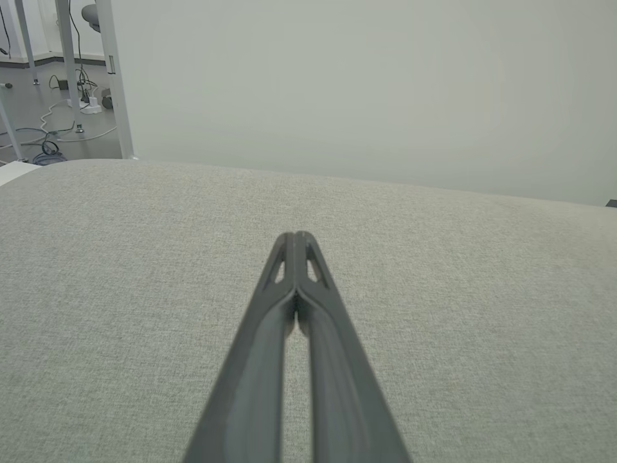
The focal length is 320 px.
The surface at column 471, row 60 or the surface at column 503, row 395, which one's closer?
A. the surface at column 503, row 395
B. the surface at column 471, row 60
A

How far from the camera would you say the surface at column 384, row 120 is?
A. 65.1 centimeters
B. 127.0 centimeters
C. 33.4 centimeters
A

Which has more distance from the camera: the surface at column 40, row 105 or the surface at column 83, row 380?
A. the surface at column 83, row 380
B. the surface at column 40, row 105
B

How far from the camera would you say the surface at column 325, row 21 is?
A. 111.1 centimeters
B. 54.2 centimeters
B

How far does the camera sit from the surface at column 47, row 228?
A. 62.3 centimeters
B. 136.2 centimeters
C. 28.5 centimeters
C

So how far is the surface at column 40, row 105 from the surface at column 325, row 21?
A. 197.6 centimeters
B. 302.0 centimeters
A

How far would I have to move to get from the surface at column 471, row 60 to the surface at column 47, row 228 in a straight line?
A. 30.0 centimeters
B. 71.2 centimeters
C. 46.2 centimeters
B

